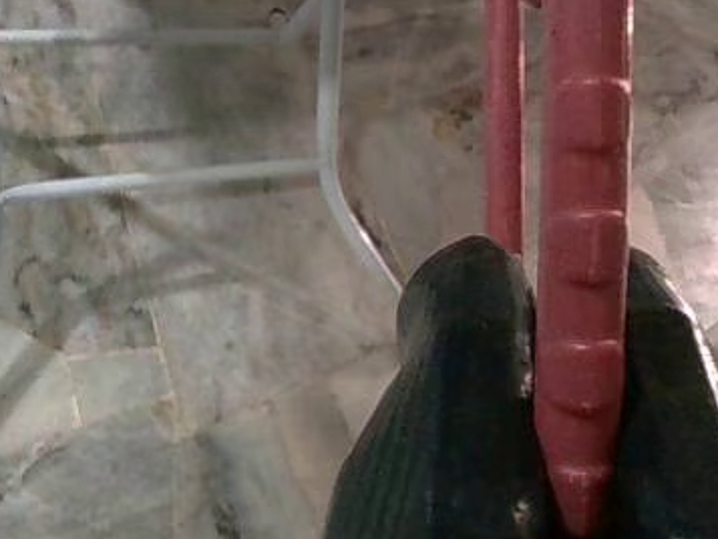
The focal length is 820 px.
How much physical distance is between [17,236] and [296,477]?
0.396m

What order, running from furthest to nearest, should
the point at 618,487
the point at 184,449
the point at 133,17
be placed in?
the point at 133,17 → the point at 184,449 → the point at 618,487

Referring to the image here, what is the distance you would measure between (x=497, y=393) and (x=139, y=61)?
1.139 m

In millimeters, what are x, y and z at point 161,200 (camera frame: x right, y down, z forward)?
(-229, -84, 998)

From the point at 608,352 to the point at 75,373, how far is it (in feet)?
2.813

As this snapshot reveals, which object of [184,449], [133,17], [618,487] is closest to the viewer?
[618,487]

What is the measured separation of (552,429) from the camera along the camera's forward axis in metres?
0.060

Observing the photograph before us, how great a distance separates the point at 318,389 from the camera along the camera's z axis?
35.89 inches

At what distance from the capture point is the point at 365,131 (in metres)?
1.166

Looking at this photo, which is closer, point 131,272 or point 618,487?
point 618,487

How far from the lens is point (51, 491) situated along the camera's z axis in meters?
0.793

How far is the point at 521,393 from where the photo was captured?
2.43 inches

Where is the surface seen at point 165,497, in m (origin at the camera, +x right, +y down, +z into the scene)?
(-0.179, 0.215, 0.812)

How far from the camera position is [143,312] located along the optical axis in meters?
0.911

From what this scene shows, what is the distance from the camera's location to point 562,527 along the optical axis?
0.197 ft

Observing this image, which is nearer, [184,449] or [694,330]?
[694,330]

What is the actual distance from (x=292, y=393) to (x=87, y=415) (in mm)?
201

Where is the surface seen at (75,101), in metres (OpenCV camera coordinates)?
(-0.347, -0.210, 1.051)

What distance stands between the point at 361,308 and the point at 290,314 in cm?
8.5

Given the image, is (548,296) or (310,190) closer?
(548,296)

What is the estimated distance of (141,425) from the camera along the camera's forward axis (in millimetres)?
845

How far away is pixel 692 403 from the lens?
5.9cm

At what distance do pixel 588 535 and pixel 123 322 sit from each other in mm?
880
